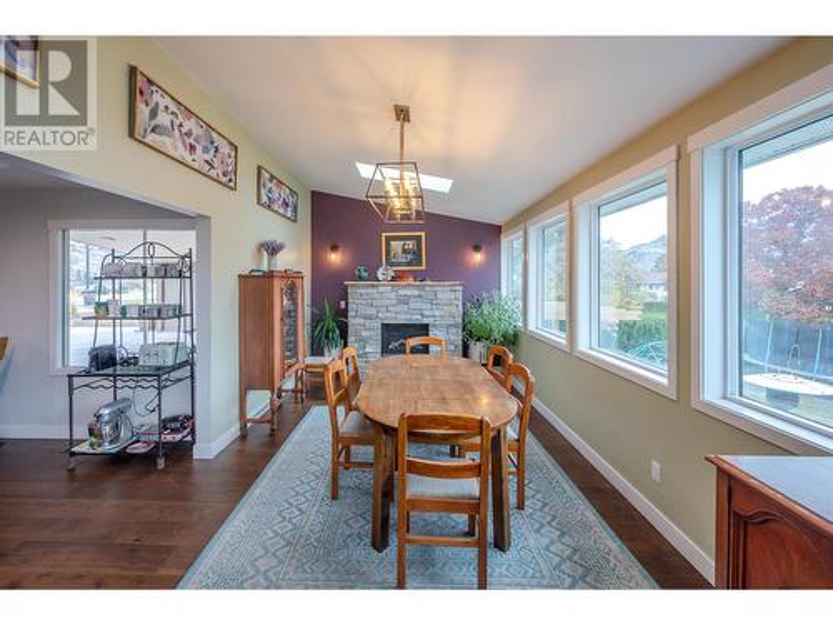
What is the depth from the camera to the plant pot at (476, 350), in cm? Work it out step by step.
Opposite edges: (479, 341), (479, 363)
Actual span across the view ≈ 34.8 cm
Span in pixels = 363 - 341 = 22 px
Focal length ≈ 390 px
Depth = focal length * actual span / span in pixels = 390 * 34.8 / 22 = 616.9 cm
